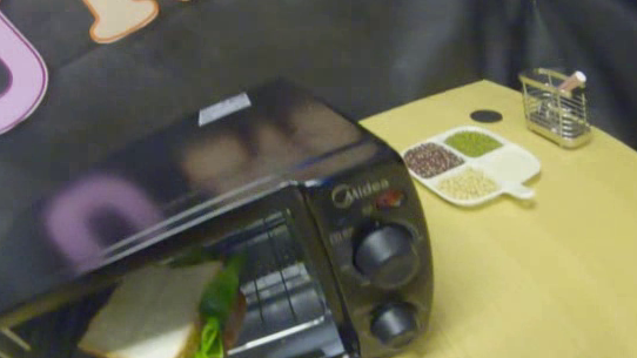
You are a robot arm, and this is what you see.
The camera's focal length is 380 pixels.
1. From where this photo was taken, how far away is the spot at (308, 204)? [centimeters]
18.3 cm
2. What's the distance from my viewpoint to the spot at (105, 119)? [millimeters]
602 mm
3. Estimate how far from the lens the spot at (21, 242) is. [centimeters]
23.7 cm
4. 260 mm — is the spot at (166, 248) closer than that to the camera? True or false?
True
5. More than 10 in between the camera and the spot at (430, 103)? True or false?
True
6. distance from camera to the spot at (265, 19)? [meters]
0.597 m
